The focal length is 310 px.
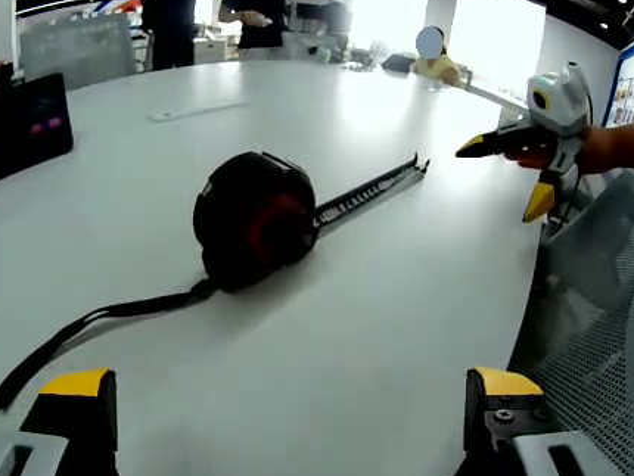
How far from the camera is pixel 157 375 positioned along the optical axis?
0.153 metres

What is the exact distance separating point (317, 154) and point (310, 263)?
0.227 m

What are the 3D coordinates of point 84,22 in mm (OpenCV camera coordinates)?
(-818, -766, 670)

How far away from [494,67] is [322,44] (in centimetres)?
413.9

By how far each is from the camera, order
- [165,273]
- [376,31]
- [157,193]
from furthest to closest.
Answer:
1. [376,31]
2. [157,193]
3. [165,273]

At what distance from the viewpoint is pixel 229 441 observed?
5.21 inches

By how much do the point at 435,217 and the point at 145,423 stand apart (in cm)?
33.4

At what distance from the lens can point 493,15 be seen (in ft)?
11.516

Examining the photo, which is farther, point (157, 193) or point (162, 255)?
point (157, 193)

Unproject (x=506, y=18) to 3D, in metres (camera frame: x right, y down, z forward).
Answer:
(3.137, -3.504, 3.397)

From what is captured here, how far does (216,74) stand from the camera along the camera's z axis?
2.921 feet

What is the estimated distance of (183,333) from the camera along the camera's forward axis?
0.179 m

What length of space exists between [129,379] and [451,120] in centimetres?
92.0

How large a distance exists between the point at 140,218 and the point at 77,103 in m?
0.649

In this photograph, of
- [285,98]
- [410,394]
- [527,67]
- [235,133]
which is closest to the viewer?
[410,394]

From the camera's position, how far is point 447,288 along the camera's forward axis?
9.74 inches

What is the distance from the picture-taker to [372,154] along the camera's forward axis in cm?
46.0

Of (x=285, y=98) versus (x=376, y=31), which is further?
(x=376, y=31)

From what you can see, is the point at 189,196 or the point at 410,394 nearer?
the point at 410,394

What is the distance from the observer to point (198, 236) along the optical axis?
197mm

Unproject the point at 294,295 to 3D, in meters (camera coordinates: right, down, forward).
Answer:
(-0.016, 0.041, 0.220)

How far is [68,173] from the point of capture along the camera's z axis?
0.309 metres

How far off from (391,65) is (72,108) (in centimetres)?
187.2
